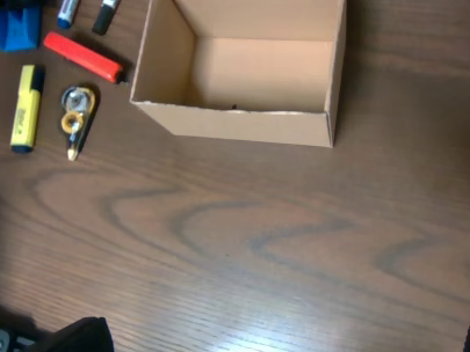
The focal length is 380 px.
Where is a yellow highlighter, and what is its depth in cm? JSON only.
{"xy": [34, 74], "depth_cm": 48.3}
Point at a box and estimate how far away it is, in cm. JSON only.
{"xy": [237, 78], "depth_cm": 45.1}
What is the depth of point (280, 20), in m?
0.412
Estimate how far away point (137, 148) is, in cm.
45.8
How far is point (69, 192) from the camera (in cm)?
46.3
